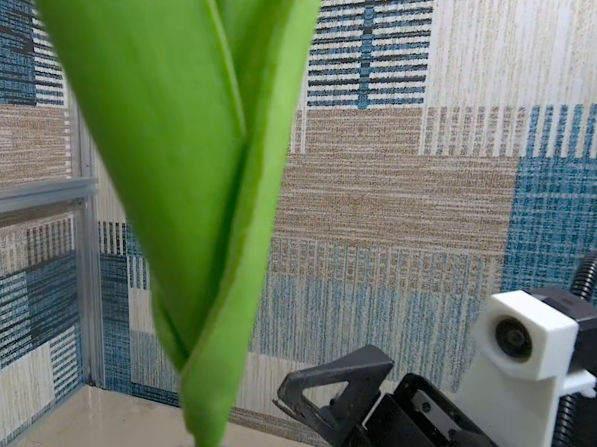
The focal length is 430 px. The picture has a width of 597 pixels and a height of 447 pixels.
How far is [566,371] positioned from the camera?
0.234 meters

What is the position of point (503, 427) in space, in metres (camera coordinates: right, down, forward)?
(0.105, 0.102, 0.258)

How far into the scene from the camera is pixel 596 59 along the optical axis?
0.612m

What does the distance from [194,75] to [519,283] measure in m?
0.692

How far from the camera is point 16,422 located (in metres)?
0.634

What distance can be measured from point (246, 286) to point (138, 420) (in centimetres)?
75.2

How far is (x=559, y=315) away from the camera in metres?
0.229

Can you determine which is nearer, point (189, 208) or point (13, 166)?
point (189, 208)

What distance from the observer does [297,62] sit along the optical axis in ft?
0.236

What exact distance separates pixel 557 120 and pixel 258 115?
654 millimetres

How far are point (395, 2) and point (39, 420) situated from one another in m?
0.837

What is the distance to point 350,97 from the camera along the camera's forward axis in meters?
0.662

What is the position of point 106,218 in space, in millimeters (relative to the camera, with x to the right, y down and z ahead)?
(-373, -10, 770)

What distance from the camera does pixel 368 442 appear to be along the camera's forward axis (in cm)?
28.5

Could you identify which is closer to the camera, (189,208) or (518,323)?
(189,208)

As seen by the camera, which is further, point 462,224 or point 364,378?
point 462,224

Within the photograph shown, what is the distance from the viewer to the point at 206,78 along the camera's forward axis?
63mm

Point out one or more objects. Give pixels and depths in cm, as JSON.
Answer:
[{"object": "stem", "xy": [213, 429], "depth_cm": 7.8}]
